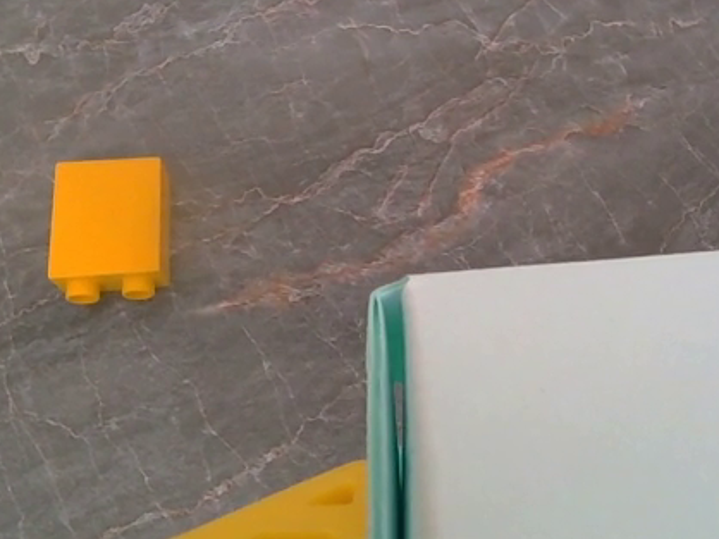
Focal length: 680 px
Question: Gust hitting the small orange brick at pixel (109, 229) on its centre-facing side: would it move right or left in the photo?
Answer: left

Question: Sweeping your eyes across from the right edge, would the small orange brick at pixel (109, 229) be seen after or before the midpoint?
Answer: after

